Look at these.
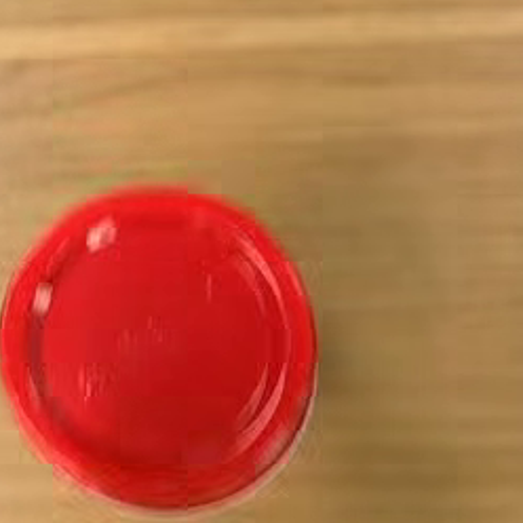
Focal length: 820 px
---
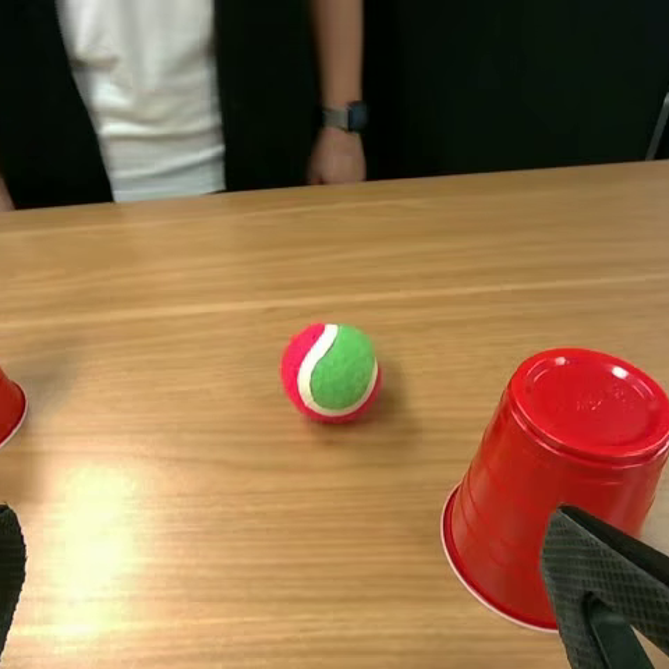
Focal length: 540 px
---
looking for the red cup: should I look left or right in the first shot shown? left
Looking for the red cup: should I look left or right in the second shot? right
